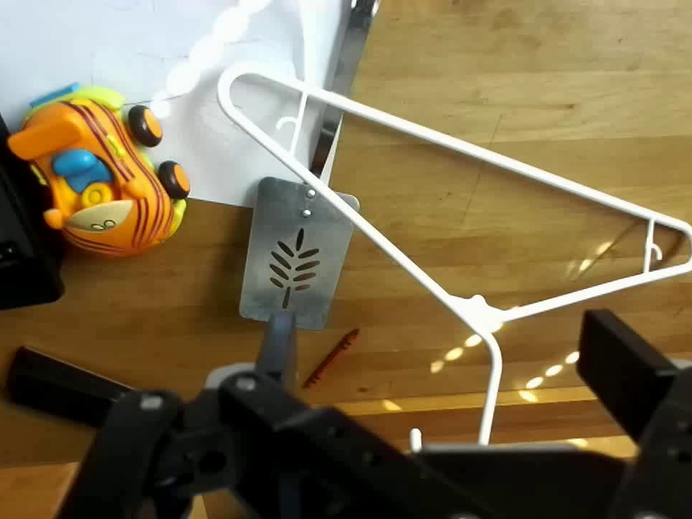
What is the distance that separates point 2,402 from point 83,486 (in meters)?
0.530

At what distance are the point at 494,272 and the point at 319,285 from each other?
0.159 metres

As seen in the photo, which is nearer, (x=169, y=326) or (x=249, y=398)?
(x=249, y=398)

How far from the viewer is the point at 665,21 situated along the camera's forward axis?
366mm

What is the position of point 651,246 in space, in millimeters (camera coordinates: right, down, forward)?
(278, -12, 483)

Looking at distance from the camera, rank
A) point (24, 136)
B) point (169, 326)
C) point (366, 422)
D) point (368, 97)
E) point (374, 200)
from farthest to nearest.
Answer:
point (366, 422), point (169, 326), point (374, 200), point (368, 97), point (24, 136)

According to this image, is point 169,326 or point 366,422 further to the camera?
point 366,422

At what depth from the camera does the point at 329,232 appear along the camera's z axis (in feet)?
1.429

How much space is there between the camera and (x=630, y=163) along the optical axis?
0.427 metres

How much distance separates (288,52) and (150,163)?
125 millimetres

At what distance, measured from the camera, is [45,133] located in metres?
0.327

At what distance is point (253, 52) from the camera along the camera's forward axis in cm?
34.7

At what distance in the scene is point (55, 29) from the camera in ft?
1.078

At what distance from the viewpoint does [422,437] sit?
59.3 cm

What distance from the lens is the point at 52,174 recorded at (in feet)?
1.137

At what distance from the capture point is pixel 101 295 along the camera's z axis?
18.32 inches

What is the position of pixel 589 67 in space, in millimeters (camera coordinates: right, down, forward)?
(174, -137, 380)

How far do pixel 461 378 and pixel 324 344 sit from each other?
158 millimetres

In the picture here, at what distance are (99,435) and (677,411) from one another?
0.107 m

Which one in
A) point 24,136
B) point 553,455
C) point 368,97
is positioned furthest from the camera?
point 368,97

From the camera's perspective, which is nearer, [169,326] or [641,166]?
[641,166]

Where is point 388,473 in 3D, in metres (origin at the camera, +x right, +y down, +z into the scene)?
(0.007, 0.033, 0.081)

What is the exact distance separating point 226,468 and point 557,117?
373mm
